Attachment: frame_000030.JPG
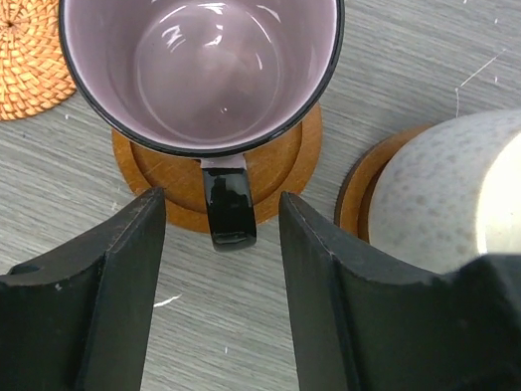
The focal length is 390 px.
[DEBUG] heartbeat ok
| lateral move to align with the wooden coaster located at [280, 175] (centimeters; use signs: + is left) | -2.9 |
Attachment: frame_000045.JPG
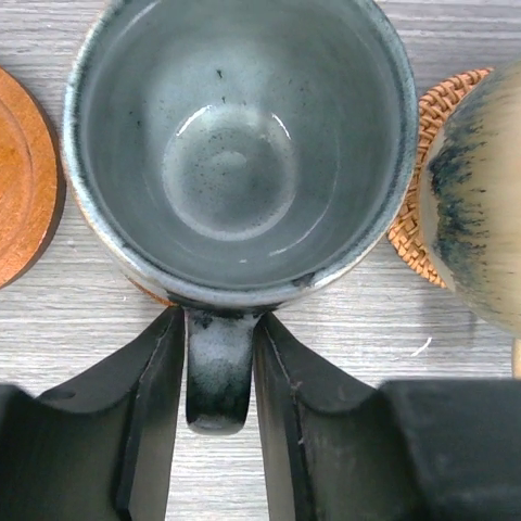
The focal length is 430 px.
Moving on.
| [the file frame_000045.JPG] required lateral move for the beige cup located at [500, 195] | right |
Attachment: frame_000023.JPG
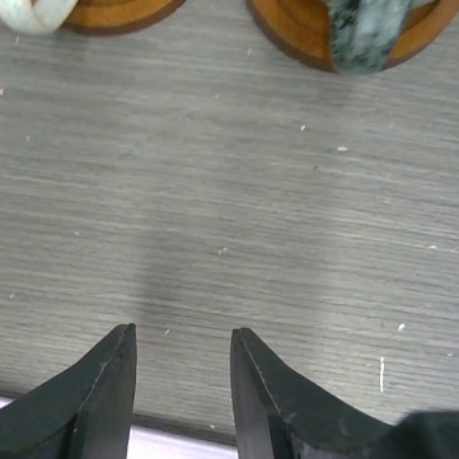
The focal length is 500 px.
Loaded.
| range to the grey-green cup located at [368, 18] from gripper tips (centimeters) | 12.1 |
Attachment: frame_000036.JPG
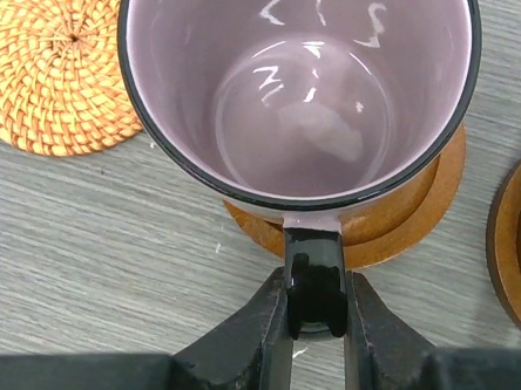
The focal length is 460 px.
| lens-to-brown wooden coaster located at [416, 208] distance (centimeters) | 19.1 |
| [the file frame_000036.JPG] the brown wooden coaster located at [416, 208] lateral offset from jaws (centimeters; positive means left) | -4.1 |
